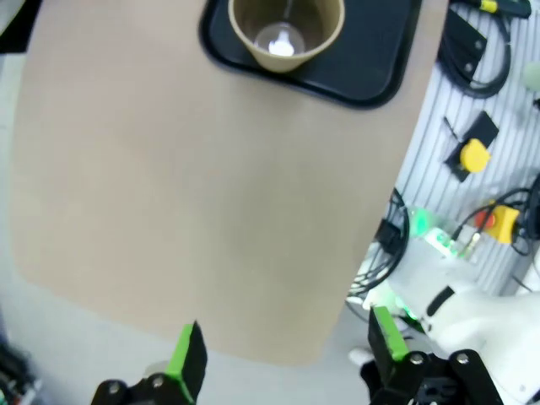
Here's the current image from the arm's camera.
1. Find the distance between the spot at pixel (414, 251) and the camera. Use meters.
0.524 m, roughly.
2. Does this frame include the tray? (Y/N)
Y
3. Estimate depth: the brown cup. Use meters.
Roughly 0.342 m from the viewpoint.
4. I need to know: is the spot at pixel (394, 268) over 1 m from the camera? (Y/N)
N
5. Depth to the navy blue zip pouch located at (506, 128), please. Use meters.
No navy blue zip pouch in view, so I can't say.
